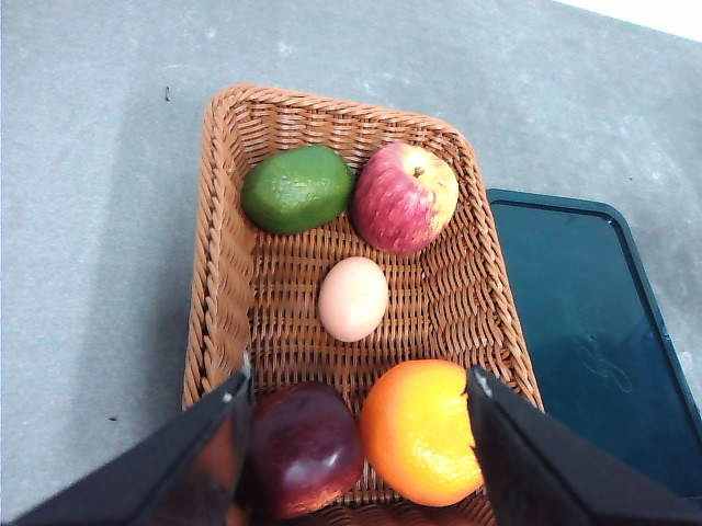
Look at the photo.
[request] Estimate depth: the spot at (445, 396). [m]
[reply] I'd say 0.270 m.
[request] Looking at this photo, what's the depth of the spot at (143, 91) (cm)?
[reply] Somewhere near 39.6 cm.
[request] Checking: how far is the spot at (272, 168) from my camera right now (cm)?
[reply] Its depth is about 31.6 cm.
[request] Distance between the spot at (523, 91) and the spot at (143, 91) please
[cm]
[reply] It's about 39.1 cm.
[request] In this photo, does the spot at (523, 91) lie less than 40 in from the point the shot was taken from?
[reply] Yes
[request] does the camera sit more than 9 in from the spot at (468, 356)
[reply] Yes
